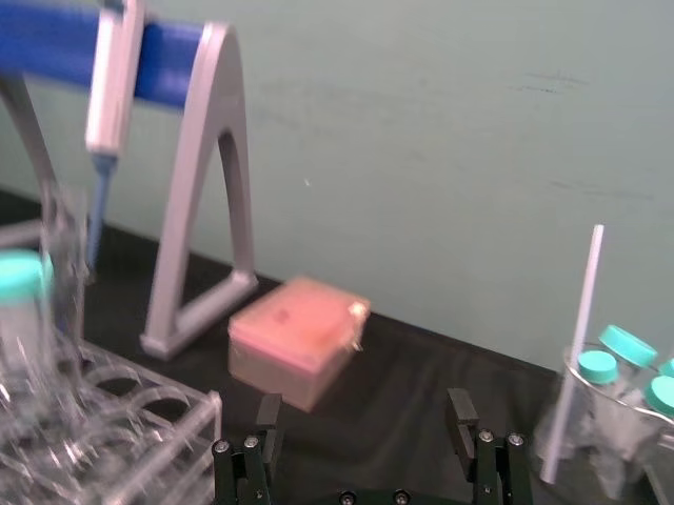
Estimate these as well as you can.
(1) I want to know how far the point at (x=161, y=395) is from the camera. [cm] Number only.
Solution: 32.8
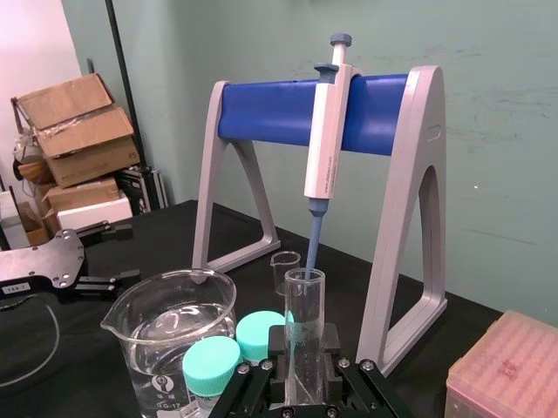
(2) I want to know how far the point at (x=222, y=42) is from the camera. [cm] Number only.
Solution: 107.6
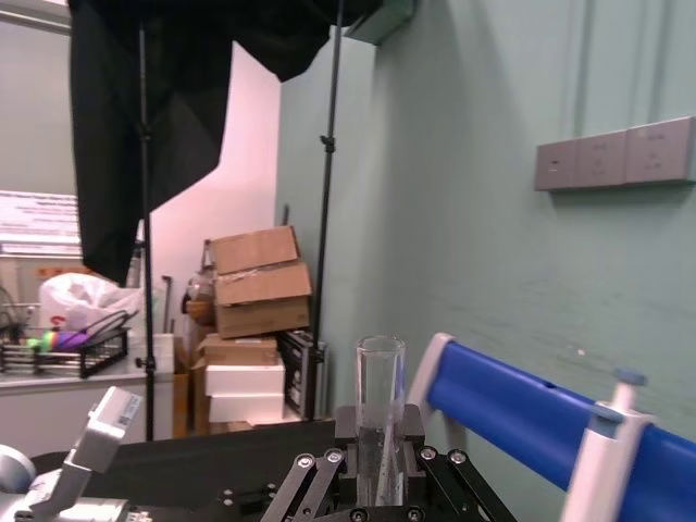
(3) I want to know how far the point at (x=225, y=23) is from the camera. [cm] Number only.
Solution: 110.2
